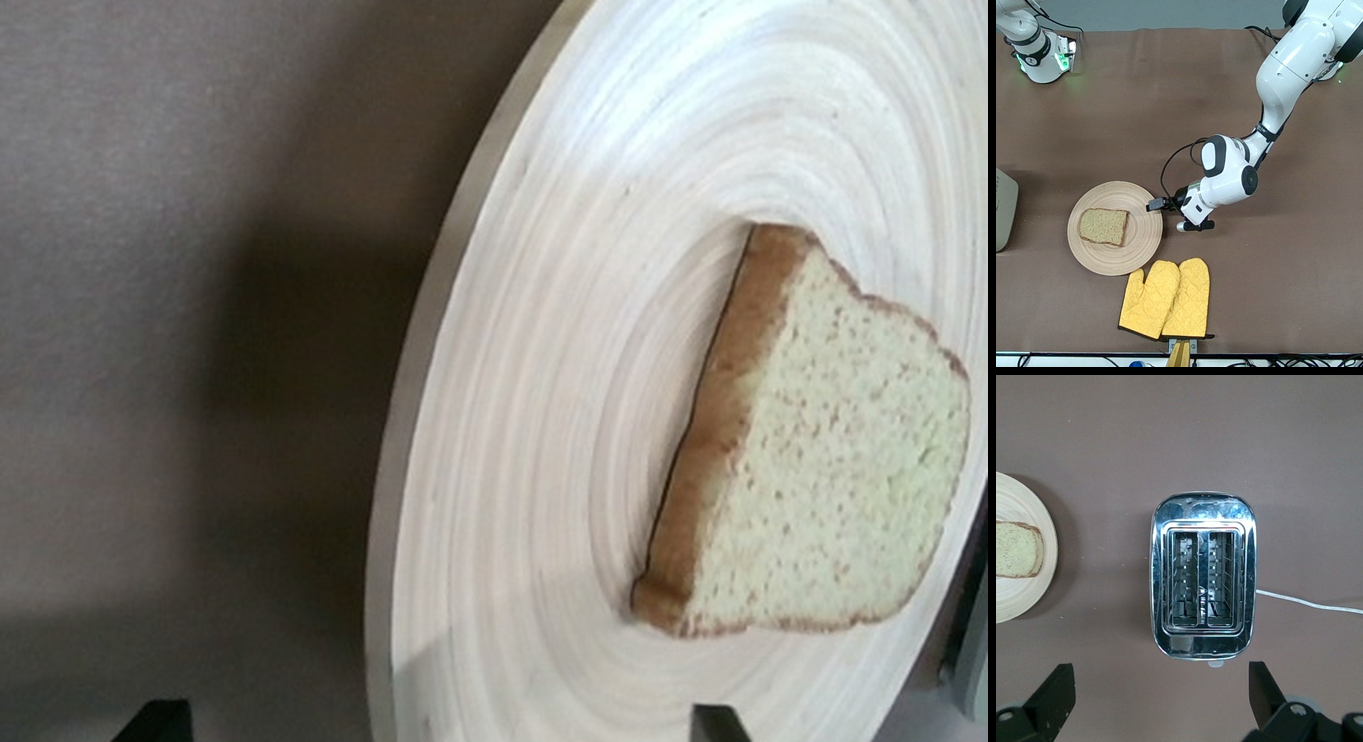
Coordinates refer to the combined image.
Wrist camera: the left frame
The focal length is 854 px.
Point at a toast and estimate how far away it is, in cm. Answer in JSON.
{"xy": [817, 449], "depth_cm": 26.2}
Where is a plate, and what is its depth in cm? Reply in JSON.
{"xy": [620, 292], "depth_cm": 20.2}
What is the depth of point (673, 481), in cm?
23.7
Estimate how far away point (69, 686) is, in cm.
15.0
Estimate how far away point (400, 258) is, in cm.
17.6
